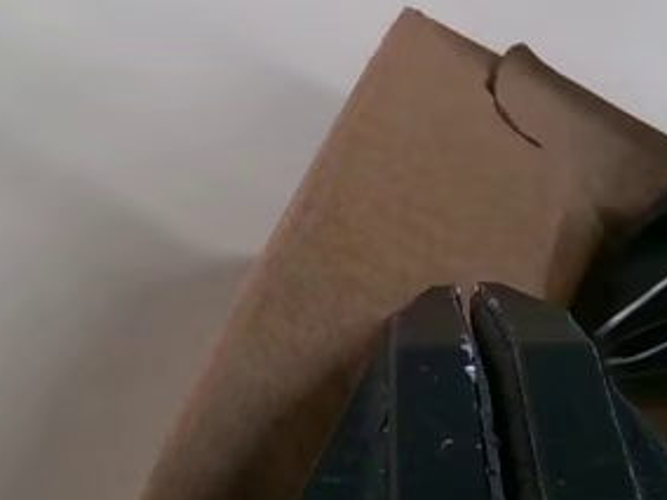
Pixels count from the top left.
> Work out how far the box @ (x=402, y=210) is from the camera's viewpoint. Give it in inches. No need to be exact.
4 in
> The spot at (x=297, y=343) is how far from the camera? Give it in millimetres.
95 mm
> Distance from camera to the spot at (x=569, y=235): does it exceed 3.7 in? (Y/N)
Y
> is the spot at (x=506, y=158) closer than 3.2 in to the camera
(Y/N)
N
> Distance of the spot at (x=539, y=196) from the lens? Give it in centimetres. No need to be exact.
12 cm
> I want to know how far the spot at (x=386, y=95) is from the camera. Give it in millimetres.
122 mm
